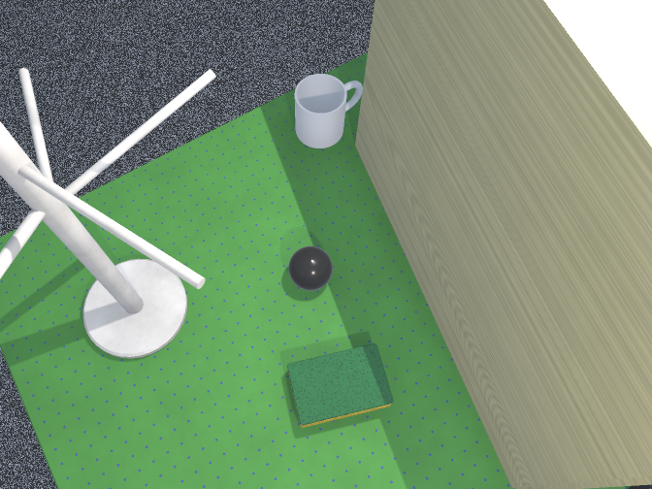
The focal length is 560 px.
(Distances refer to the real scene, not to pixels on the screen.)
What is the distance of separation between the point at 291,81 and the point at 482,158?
1.295 m

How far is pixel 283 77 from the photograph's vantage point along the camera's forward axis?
5.514 feet

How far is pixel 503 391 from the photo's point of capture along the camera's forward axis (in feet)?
1.903

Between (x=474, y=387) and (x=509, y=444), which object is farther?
(x=474, y=387)

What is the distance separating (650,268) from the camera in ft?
1.073

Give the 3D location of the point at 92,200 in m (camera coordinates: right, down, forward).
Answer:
(-0.331, -0.063, 0.775)

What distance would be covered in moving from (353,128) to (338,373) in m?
0.375

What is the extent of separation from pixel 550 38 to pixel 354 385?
43.2 cm

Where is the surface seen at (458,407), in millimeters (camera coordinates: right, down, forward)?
(157, 194, 673)

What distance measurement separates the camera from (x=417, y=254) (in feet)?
2.317

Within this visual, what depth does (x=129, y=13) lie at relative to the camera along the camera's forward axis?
1.776 metres

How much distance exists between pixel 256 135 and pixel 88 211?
1.558ft

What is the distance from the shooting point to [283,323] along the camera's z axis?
2.324 ft

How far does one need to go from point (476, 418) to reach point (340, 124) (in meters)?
0.428

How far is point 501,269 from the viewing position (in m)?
0.502

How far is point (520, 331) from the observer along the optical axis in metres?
0.503

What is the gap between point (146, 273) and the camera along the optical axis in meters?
0.716

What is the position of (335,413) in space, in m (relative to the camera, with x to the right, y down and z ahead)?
(0.010, 0.193, 0.636)

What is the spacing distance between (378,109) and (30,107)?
1.260 ft
